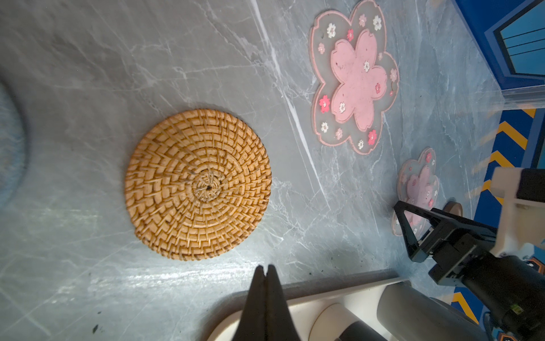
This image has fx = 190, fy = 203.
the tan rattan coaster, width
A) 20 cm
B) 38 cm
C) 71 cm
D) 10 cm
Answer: D
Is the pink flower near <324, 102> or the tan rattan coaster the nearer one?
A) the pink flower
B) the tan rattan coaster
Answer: B
